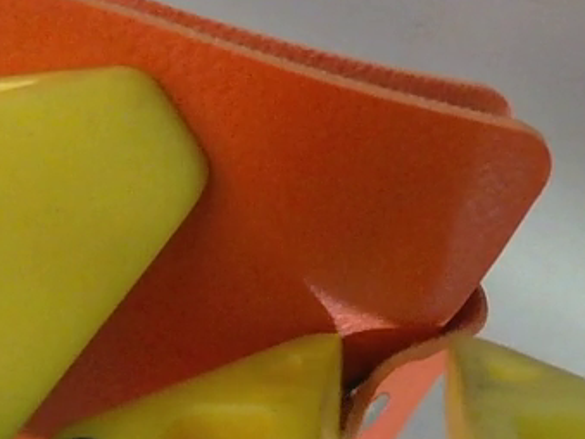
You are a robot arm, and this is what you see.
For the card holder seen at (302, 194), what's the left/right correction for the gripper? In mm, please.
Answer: 11 mm to the left
